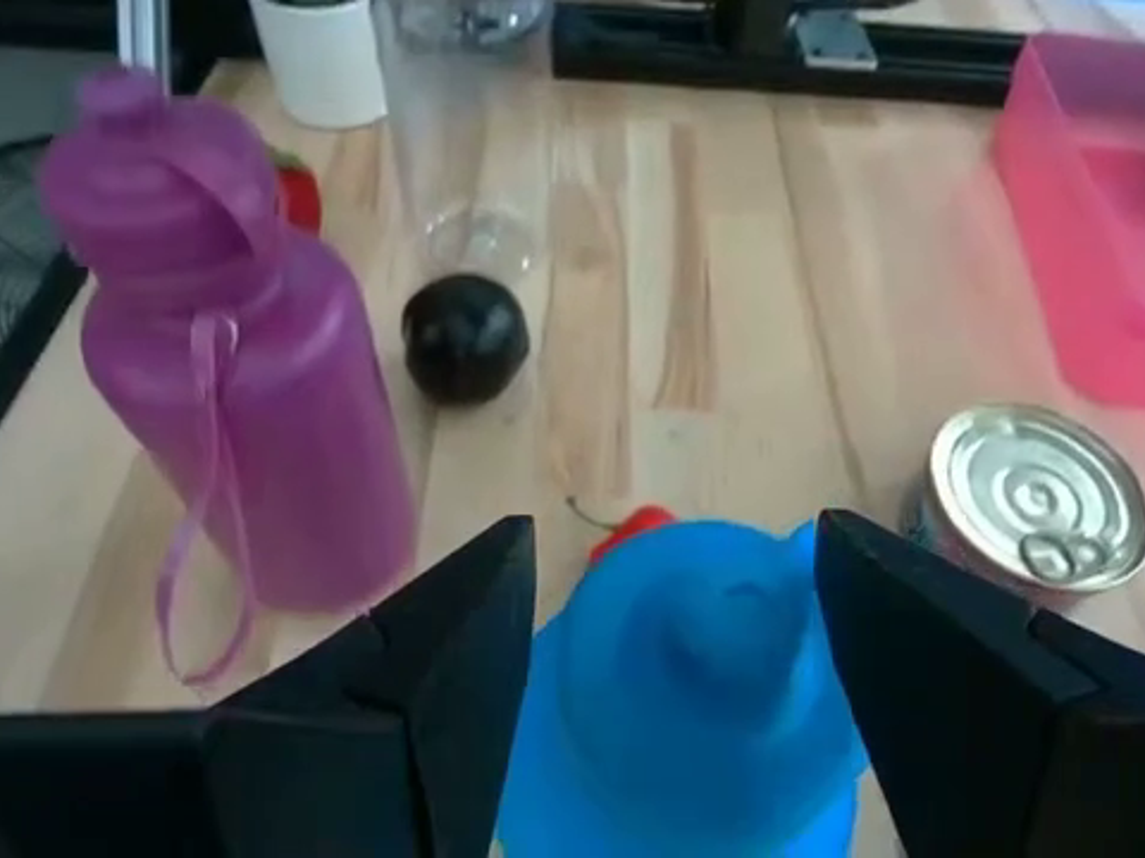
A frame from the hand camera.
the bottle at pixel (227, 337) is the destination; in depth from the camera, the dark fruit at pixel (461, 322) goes closer
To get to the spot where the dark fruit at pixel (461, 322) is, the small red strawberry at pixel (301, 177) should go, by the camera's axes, 87 mm right, 77 mm down and 46 mm back.
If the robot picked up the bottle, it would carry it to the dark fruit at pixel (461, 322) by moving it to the right in the frame.
